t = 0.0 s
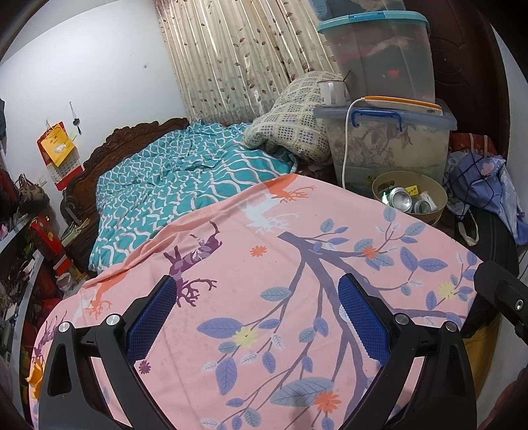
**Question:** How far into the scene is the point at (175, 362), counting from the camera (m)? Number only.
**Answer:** 0.223

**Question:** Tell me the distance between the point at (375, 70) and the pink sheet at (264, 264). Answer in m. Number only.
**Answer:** 0.621

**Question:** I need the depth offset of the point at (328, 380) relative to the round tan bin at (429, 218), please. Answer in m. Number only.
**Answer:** -0.165

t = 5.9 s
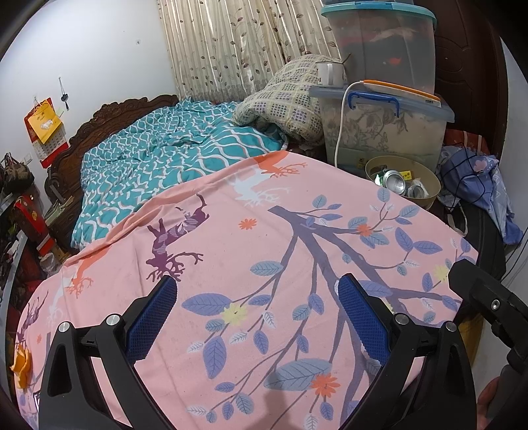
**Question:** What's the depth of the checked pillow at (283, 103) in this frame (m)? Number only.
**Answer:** 0.640

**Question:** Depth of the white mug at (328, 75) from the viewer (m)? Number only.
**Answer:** 0.451

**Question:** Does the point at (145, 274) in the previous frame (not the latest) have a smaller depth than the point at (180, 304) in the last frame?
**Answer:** No.

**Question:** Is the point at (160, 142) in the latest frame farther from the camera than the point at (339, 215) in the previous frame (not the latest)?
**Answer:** Yes.

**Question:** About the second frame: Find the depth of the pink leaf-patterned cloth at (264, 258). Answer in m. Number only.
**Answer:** 0.300

